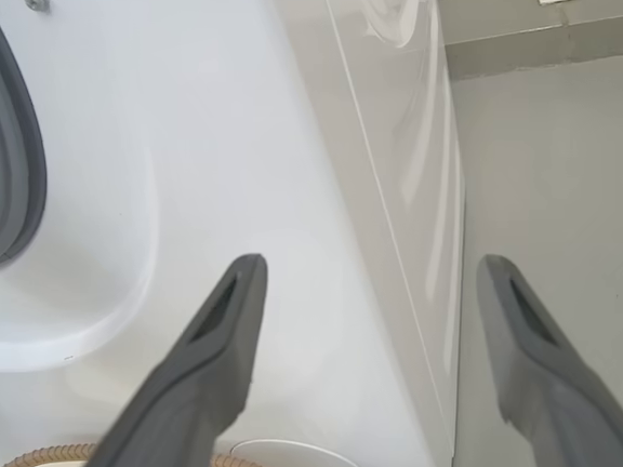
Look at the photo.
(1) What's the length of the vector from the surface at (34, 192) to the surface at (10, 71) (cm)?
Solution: 7.5 cm.
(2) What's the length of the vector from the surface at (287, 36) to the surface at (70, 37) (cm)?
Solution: 9.5 cm.
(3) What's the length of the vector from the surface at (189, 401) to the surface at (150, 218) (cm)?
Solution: 19.7 cm.
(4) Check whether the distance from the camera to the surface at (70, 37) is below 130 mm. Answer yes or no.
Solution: No.
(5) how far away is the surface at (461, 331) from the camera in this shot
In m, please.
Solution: 0.548 m.
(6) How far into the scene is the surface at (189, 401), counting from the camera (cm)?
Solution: 7.4 cm.
